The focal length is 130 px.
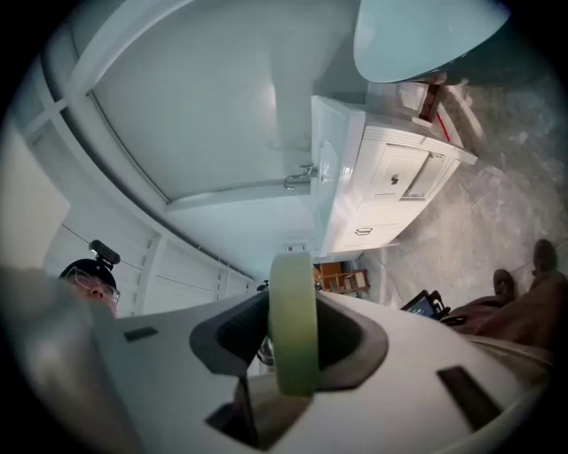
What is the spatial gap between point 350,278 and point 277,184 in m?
2.000

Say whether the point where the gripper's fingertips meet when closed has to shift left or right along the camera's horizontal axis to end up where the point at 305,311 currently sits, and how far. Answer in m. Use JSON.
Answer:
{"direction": "right", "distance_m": 0.020}

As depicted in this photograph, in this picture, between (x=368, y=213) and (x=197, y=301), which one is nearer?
(x=368, y=213)

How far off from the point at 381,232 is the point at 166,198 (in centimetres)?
227.4

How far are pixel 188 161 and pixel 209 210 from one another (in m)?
0.547

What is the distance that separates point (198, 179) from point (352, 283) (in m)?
2.535

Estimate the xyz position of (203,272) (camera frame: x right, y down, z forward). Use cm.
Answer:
(-171.5, 96.6, 240.9)

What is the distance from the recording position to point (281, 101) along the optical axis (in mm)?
660

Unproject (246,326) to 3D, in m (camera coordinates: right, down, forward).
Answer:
(-0.027, 0.067, 0.074)

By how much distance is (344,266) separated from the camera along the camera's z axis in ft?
8.066

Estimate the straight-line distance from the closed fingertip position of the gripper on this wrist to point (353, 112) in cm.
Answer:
43.8

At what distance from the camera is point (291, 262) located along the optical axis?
0.099m

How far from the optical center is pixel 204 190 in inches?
50.42

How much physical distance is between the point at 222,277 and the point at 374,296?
124.90 inches

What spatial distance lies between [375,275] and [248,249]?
78.73 inches

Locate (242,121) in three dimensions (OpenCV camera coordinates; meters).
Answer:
(-0.305, -0.720, 0.755)

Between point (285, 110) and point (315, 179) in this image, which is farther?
point (315, 179)

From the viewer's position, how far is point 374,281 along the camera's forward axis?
58.51 inches

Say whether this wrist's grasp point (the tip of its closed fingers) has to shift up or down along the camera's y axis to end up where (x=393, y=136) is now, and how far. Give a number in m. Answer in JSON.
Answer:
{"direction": "up", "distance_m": 0.337}

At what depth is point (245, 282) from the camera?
433.1cm

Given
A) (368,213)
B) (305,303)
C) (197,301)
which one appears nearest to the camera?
(305,303)

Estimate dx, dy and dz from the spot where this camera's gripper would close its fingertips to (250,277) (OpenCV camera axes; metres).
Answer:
(-1.262, 1.740, 4.300)

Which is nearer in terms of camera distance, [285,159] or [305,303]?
[305,303]

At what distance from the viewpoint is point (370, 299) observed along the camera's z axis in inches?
61.29

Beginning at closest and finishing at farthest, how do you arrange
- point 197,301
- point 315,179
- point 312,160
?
point 312,160, point 315,179, point 197,301

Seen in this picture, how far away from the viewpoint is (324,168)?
2.731 ft

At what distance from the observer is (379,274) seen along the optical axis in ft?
4.592
